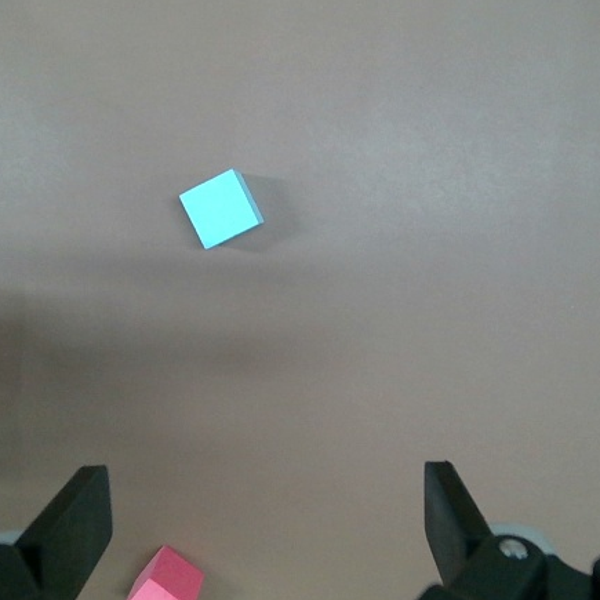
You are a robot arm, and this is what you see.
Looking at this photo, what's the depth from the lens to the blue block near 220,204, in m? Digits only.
0.516
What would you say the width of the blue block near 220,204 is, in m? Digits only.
0.063
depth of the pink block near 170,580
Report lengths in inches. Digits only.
23.4
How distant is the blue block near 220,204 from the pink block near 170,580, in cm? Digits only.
42.2
